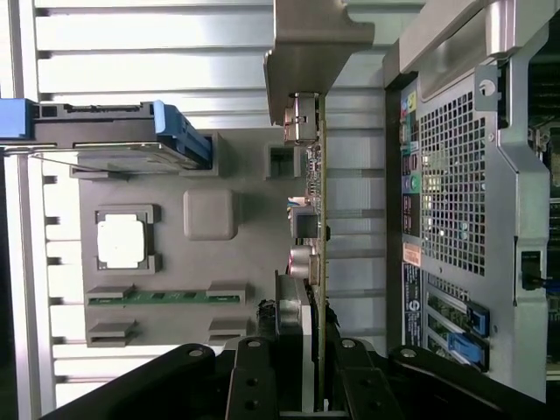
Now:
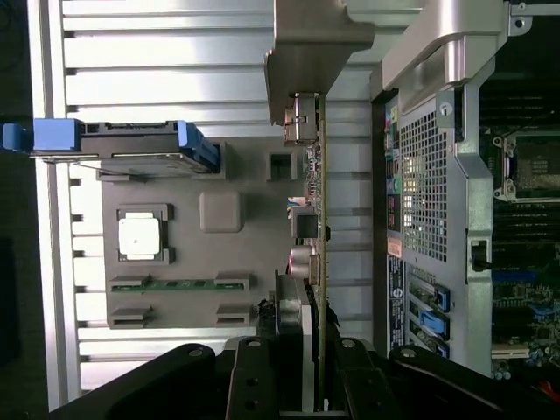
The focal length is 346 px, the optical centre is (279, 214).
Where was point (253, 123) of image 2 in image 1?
[250, 114]
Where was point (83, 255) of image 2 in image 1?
[59, 262]
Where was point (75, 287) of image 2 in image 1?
[50, 298]
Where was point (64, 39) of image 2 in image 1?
[36, 18]
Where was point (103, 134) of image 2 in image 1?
[62, 118]
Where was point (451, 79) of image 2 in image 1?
[494, 49]
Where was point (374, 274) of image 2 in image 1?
[388, 284]
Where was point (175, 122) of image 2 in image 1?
[151, 104]
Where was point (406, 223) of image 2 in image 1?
[427, 227]
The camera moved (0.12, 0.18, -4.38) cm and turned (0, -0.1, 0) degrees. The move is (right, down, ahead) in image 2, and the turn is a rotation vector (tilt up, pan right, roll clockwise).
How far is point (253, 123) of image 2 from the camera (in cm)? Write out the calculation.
Match in image 1: (250, 114)
Lens distortion: small
Corrected for the turn = (250, 114) rotated by (0, 0.1, 0) degrees = (251, 114)
Parallax in y = 114 - 123 = -9 px, too small to triangulate
Estimated depth ≈ 37.8 cm
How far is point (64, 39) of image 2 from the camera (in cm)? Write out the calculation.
Match in image 1: (36, 18)
Lens distortion: small
Corrected for the turn = (36, 18) rotated by (0, 0.1, 0) degrees = (37, 18)
Parallax in x = 37 - 64 = -27 px
Pixels from centre = 37 - 279 = -242 px
Depth = (focal length × move right - pixels from centre × move ahead) / parallax = (346 × 0.12 - (-242) × (-4.38)) / (-27) = (41.52 - 1059.96) / (-27) = -1018.44 / (-27) = 37.7 cm
